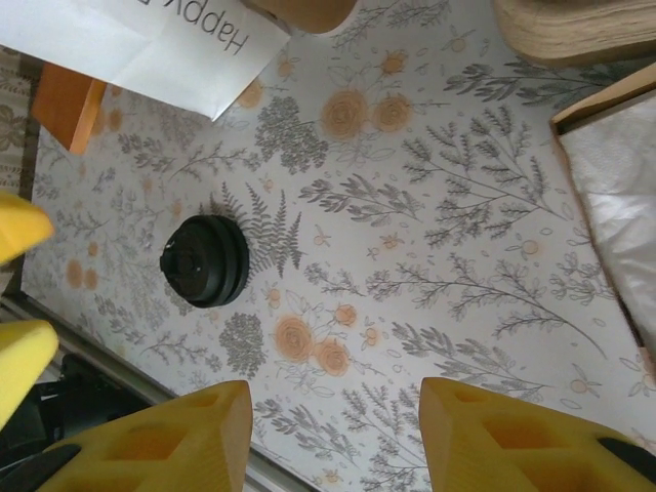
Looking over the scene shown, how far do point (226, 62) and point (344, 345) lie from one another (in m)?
0.256

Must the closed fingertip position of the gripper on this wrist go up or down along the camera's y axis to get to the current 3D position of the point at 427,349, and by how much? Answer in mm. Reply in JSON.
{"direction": "down", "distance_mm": 40}

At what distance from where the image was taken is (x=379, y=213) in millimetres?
311

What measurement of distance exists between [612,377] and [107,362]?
20.56 inches

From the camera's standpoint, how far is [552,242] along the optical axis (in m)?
0.251

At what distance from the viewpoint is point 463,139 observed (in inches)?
10.96

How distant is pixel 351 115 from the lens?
0.323 m

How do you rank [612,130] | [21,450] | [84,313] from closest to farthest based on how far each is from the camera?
1. [612,130]
2. [21,450]
3. [84,313]

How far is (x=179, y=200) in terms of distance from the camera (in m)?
0.425

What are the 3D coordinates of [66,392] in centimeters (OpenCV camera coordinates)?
(-31.3, 17.3, 46.7)

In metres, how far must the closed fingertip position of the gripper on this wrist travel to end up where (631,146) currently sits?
0.205

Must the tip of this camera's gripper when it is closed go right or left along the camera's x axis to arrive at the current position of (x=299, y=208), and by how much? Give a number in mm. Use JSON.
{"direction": "left", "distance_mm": 28}

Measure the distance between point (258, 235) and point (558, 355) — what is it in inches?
10.04

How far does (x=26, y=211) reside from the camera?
19.2cm

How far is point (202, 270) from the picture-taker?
35.8 cm

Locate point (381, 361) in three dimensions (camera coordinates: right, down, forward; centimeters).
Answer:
(3.9, 9.0, 31.0)

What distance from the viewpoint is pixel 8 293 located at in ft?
2.119

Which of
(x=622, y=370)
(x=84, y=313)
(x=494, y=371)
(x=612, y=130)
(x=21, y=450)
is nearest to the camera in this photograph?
(x=612, y=130)

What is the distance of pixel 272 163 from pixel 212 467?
31.9 centimetres

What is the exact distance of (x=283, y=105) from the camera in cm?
35.6

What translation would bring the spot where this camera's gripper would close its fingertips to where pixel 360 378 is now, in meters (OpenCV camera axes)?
(0.022, 0.071, 0.226)

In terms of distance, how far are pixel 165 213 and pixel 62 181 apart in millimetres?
227

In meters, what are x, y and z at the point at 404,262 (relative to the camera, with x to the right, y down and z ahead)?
(0.055, 0.013, 0.300)

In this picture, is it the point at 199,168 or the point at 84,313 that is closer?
the point at 199,168

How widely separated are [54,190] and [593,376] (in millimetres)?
653

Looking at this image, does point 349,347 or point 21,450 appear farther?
point 21,450

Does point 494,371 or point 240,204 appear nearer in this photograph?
point 494,371
